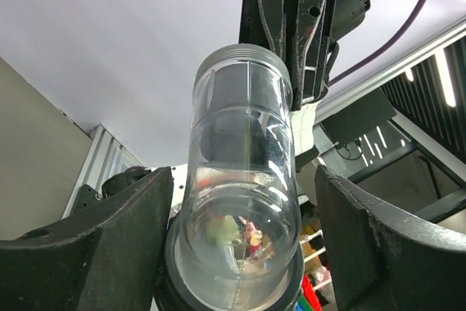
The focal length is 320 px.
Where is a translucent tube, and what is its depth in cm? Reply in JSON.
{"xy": [239, 226], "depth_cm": 11.6}
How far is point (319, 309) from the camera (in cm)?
297.8
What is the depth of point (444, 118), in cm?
363.3
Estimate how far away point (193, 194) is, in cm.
12.7
